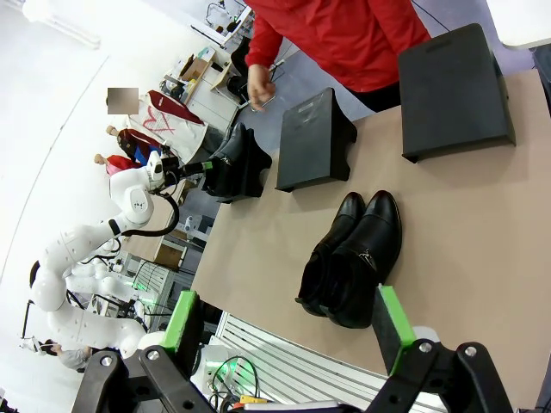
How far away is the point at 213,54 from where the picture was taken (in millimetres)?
4587

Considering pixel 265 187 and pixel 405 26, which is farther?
pixel 265 187

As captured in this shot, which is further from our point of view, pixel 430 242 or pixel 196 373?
pixel 196 373

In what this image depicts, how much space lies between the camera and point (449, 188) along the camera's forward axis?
0.504m

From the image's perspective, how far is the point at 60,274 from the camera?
76.1 centimetres

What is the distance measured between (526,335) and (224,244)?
981mm

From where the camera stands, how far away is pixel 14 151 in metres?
3.546

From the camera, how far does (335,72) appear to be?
88.4 centimetres

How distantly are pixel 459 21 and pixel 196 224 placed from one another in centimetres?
260.9

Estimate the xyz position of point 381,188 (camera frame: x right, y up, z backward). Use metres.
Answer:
(0.226, 0.051, -0.643)

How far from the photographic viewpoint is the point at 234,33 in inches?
153.26

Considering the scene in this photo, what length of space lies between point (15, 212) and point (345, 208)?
4.892 metres

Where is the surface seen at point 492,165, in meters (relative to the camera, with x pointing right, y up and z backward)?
(0.372, 0.081, -0.445)

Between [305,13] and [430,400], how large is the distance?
918 millimetres

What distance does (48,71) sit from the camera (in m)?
3.953

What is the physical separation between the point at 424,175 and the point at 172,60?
5.492 metres

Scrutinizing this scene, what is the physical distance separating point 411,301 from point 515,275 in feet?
0.599

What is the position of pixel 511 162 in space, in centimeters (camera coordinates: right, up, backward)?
(39.5, 8.4, -41.4)

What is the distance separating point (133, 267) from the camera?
12.318 feet

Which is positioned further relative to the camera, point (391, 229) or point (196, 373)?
point (196, 373)

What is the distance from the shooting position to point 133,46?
14.974 feet

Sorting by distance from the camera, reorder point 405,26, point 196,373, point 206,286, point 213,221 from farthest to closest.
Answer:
1. point 213,221
2. point 206,286
3. point 196,373
4. point 405,26

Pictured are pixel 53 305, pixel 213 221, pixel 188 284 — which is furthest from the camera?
pixel 213 221
